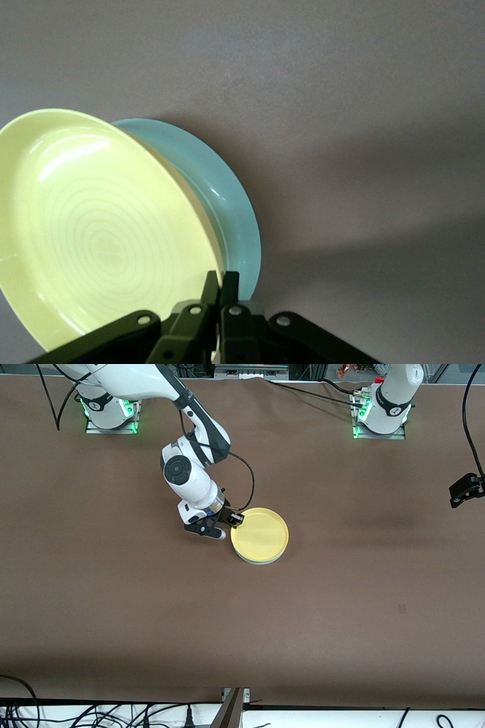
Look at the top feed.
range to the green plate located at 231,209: 20 centimeters
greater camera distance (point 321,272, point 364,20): Point 321,272
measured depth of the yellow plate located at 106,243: 19 centimeters
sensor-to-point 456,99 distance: 15 centimeters
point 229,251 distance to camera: 19 centimeters
